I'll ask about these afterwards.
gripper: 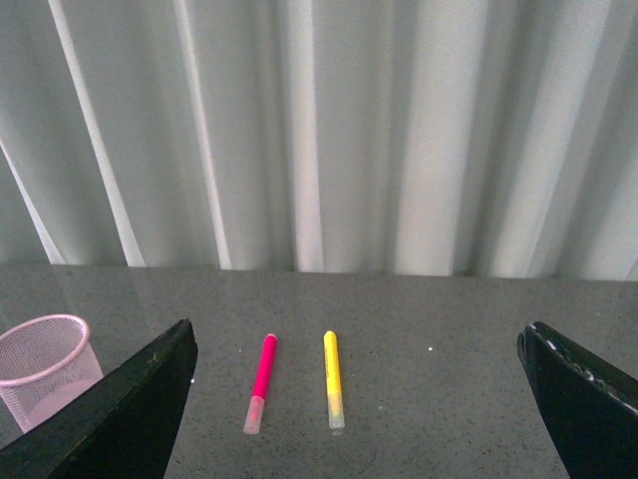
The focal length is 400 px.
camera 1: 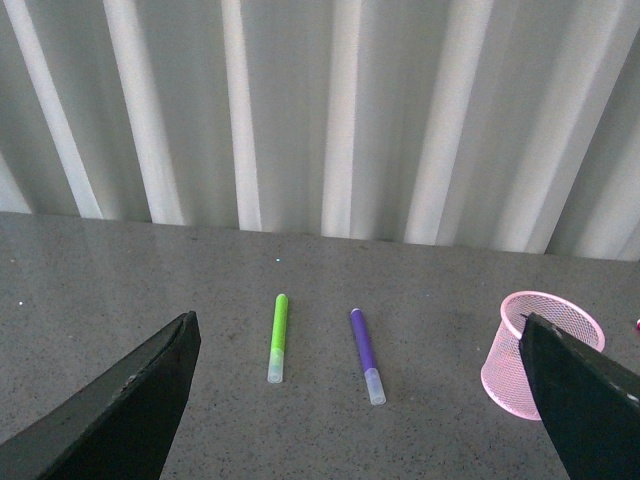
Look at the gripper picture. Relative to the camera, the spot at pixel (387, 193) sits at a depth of 24.7 inches.
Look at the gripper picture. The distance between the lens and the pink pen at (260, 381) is 17.4 inches.
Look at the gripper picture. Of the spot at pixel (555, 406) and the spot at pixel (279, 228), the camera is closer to the spot at pixel (555, 406).
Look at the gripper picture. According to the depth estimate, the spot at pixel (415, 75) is 19.9 inches from the camera.
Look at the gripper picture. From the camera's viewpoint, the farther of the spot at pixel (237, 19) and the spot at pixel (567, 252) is the spot at pixel (567, 252).
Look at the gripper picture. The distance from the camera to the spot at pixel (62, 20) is 18.6 inches.
